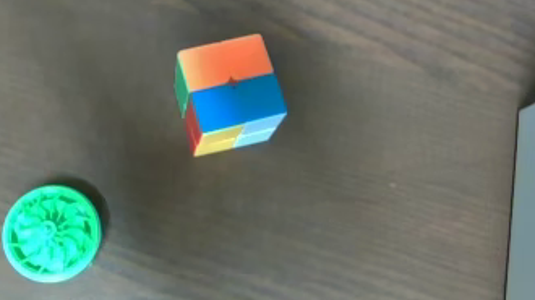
Input: If the multicoloured cube @ (226, 83) and the green round toy swapped places, which one would move rightward in the picture, the green round toy or the multicoloured cube @ (226, 83)?
Output: The green round toy
Input: Which direction, left or right in the image, do you nudge the green round toy to move it farther from the multicoloured cube @ (226, 83)?
Output: Left
